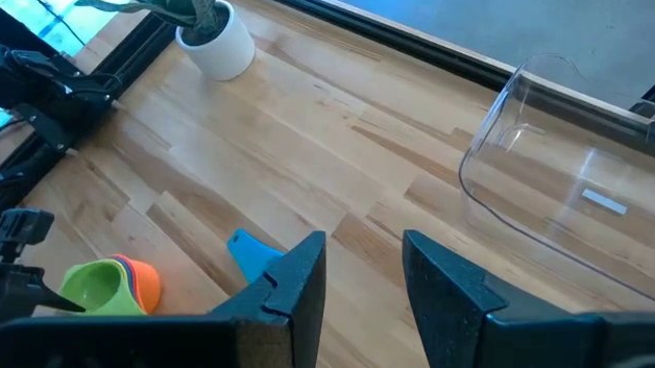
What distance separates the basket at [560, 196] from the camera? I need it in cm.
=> Looks like 36.3 cm.
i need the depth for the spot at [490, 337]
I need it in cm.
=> The camera is 5.7 cm from the spot at [490, 337].
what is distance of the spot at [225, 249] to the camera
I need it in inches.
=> Around 17.4 in.
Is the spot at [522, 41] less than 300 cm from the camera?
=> Yes.
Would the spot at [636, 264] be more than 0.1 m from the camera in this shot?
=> Yes.
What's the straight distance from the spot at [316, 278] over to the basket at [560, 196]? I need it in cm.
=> I'd say 38.6 cm.
